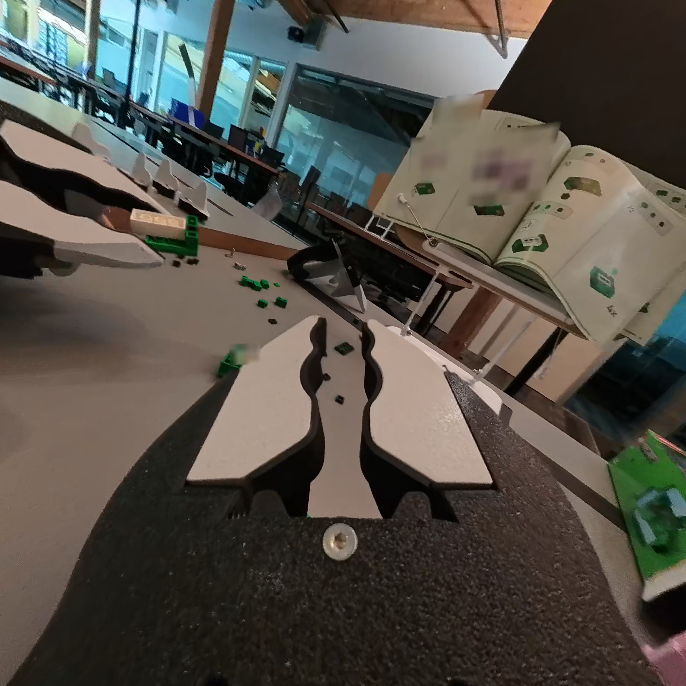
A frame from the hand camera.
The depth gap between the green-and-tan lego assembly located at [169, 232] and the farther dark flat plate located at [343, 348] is 17.1 cm.
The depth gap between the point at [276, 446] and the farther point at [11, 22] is 422.7 cm.
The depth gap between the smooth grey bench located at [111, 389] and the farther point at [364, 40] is 380.9 cm.
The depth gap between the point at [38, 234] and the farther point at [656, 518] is 12.1 cm.
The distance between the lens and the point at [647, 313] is 33.7 cm.
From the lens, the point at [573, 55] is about 36.2 cm away.
